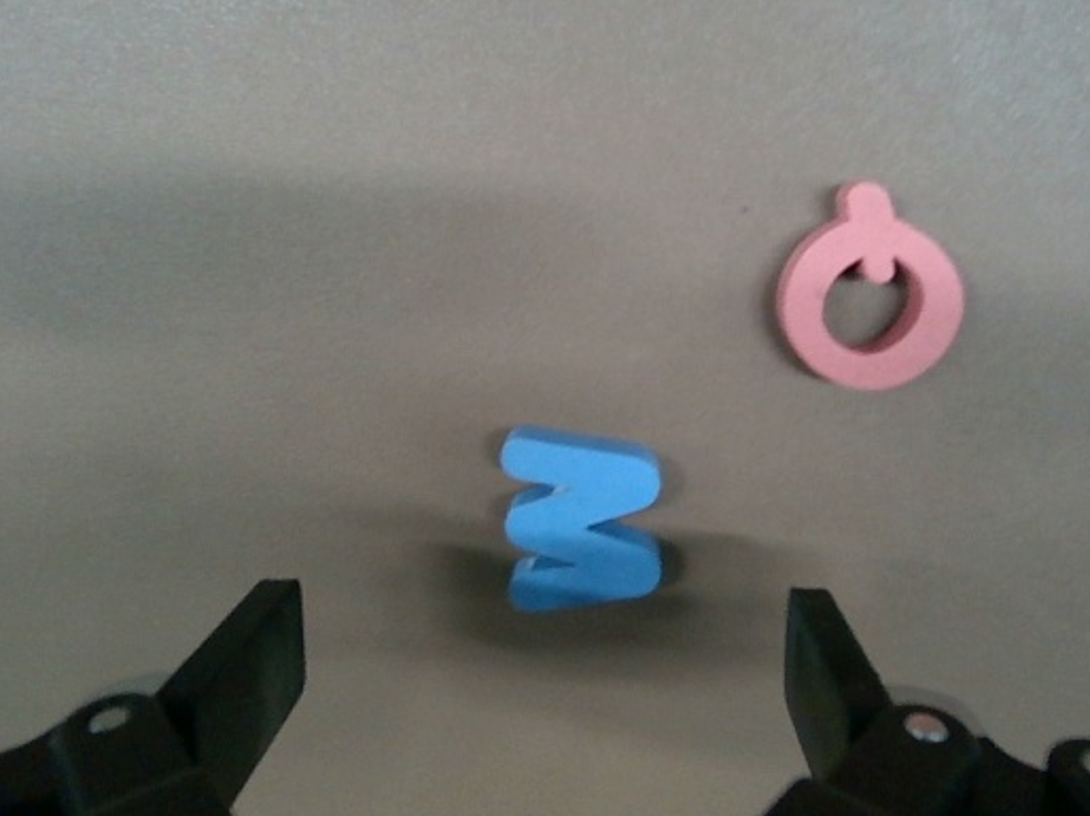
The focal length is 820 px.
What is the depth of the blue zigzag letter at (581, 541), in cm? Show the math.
True size ~ 3.5 cm
Edge pixels: (579, 438), (583, 605)
Size in pixels = sqrt((583 - 579)**2 + (605 - 438)**2) = 167 px
Distance from the camera = focal length * true size / size in pixels = 820 * 3.5 / 167 = 17.2 cm
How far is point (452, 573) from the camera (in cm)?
17.6
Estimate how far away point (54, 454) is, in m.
0.176
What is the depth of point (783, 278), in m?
0.154
